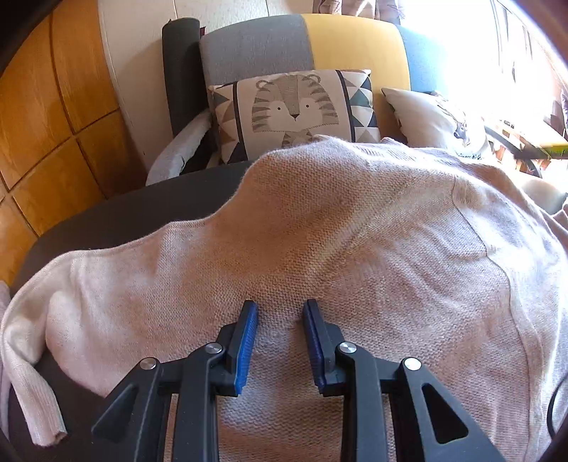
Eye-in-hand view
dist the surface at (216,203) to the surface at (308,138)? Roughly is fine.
About 18 inches.
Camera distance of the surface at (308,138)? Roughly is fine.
About 22 inches.
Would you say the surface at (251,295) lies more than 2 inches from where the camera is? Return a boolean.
True
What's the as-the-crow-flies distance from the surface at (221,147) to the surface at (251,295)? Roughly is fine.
About 24 inches.
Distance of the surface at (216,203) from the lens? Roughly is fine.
About 8 inches.
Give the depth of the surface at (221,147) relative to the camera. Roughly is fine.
About 24 inches.
